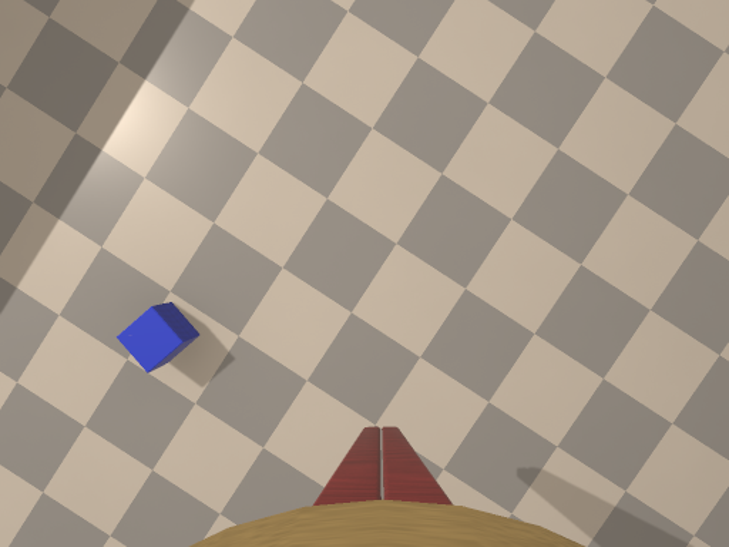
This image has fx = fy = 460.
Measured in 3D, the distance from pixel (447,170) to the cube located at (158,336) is 16.4 cm.
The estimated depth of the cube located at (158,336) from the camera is 21.7 cm.
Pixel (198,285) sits 23.9 cm from the camera.
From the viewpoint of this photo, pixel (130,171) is 23.8 cm away.
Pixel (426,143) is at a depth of 23.5 cm.
